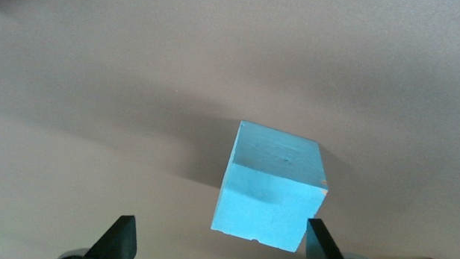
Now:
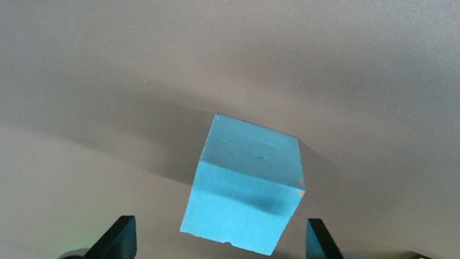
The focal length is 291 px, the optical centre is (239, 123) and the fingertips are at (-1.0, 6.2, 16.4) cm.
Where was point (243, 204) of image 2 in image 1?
[270, 203]
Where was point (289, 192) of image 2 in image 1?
[313, 191]
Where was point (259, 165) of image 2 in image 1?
[285, 167]
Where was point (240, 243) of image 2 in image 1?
[267, 240]
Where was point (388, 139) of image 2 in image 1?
[404, 142]
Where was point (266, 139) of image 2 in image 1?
[289, 143]
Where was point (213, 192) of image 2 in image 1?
[242, 192]
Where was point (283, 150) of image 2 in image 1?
[305, 153]
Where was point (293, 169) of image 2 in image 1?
[315, 170]
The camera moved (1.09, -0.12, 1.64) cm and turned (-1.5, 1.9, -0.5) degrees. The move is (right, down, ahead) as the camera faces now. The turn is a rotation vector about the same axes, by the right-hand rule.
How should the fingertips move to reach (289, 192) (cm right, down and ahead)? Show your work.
Same point in image 1: (313, 191)
Lens distortion: small
With the camera's turn undone = (313, 191) rotated by (1.5, -1.9, 0.5) degrees = (302, 183)
Shift in x = 302 - 289 = 13 px
Pixels from centre = 302 - 239 = 63 px
Depth = (focal length · move right - pixels from centre · move ahead) / shift = (291 · 1.09 - 63 · 1.64) / 13 = (317.19 - 103.32) / 13 = 213.87 / 13 = 16.5 cm
Right of the camera = (x - centre x) · depth / focal length = (289 - 239) · 16.5 / 291 = 2.8 cm
Down from the camera = (y - centre y) · depth / focal length = (192 - 123) · 16.5 / 291 = 3.9 cm
Offset = (right, down, depth) - fingertips = (2.8, 3.9, 16.5) - (-1.0, 6.2, 16.4) = (3.8, -2.3, 0.1) cm
Would the fingertips close on that exact spot? no
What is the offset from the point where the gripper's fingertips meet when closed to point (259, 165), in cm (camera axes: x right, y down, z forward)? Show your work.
Same point in image 1: (285, 167)
Lens distortion: small
With the camera's turn undone = (285, 167) rotated by (1.5, -1.9, 0.5) degrees = (275, 159)
Shift in x = 275 - 259 = 16 px
Pixels from centre = 275 - 239 = 36 px
Depth = (focal length · move right - pixels from centre · move ahead) / shift = (291 · 1.09 - 36 · 1.64) / 16 = (317.19 - 59.04) / 16 = 258.15 / 16 = 16.1 cm
Right of the camera = (x - centre x) · depth / focal length = (259 - 239) · 16.1 / 291 = 1.1 cm
Down from the camera = (y - centre y) · depth / focal length = (165 - 123) · 16.1 / 291 = 2.3 cm
Offset = (right, down, depth) - fingertips = (1.1, 2.3, 16.1) - (-1.0, 6.2, 16.4) = (2.1, -3.9, -0.3) cm
Would the fingertips close on that exact spot? no
